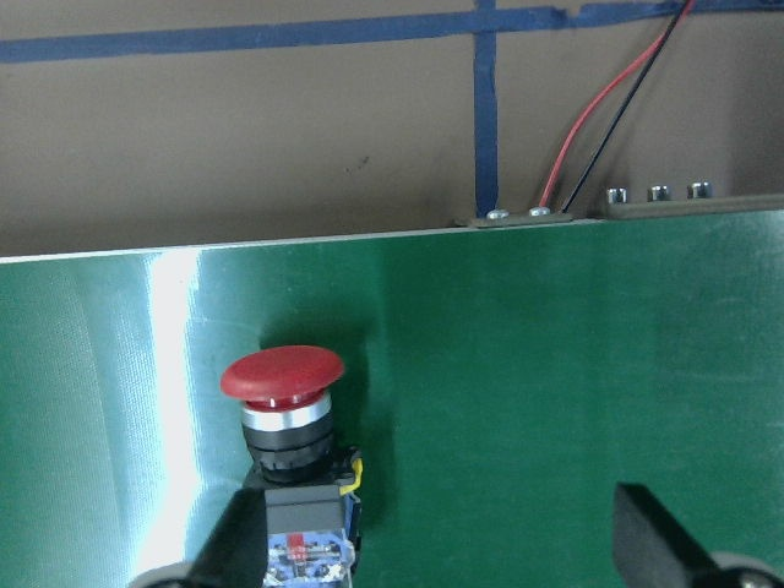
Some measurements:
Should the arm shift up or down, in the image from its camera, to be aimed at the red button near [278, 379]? Up
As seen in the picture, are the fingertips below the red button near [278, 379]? Yes
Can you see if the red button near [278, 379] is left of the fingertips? Yes
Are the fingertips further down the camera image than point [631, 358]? Yes
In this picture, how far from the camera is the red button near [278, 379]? 17.8 centimeters
